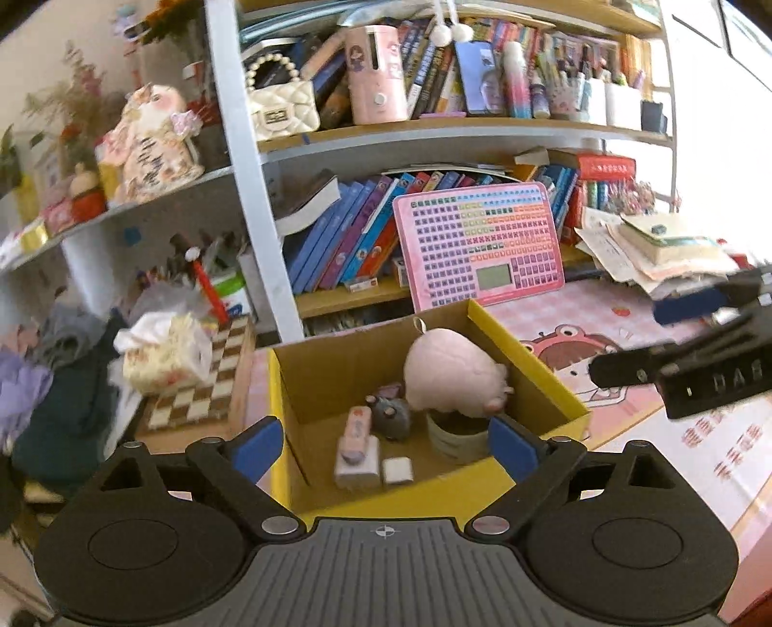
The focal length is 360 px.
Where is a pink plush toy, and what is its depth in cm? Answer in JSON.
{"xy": [448, 373], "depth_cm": 33.2}
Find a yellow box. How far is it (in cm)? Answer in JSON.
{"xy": [320, 377], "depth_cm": 40.9}
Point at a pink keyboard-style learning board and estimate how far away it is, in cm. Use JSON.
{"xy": [486, 244], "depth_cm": 62.3}
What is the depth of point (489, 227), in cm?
62.0
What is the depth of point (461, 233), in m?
0.613
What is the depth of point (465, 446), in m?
0.336
